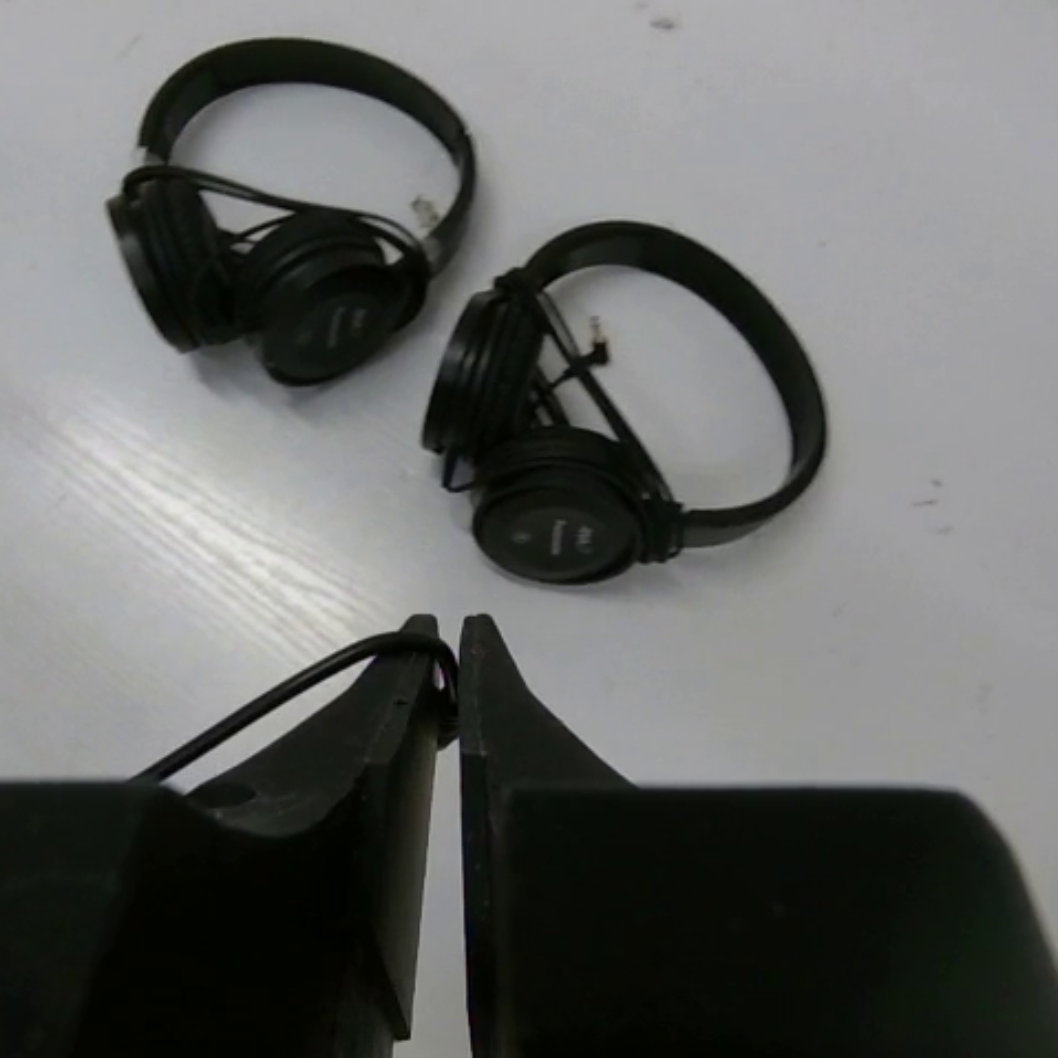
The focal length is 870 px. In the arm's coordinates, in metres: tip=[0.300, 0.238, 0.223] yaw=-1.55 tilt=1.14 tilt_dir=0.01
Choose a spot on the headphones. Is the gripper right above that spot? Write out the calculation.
Headphones: at (303, 279)
Spot straight below the gripper: (455, 707)
Error right in the picture ≈ -0.058 m
Error up in the picture ≈ 0.151 m
Picture right, in the arm's axes = (cos(yaw), sin(yaw)) = (cos(-1.55), sin(-1.55)) = (0.021, -1.000)
Picture up, in the arm's axes = (-sin(yaw), cos(yaw)) = (1.000, 0.021)
Move = error right × picture right + error up × picture up = -0.058 × (0.021, -1.000) + 0.151 × (1.000, 0.021) = (0.150, 0.061) m
Goal = tip + move = (0.300, 0.238) + (0.150, 0.061) = (0.450, 0.299) m
Distance to move = √(0.150² + 0.061²) = 0.162 m
Lined up (within 0.02 m)? 0.162 ≥ 0.02, so no
